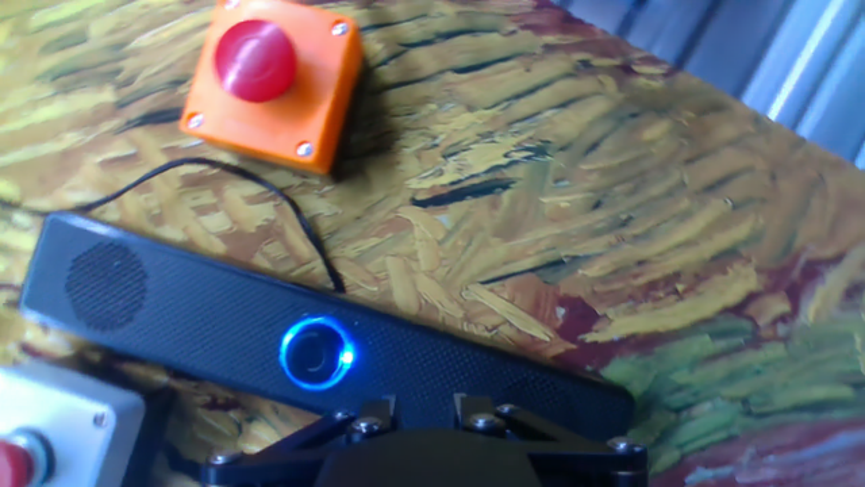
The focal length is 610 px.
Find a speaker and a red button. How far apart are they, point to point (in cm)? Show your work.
Speaker: at (257, 333), depth ≈ 31.3 cm
Red button: at (257, 56), depth ≈ 29.0 cm
Difference across the image ≈ 13.5 cm
Depth difference = 31.3 − 29.0 = 2.3 cm
Distance = √(difference across the image² + depth difference²) = √(13.5² + 2.3²) = 13.7 cm
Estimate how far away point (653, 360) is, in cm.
35.7
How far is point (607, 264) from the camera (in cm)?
36.2
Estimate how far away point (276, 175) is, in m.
0.37
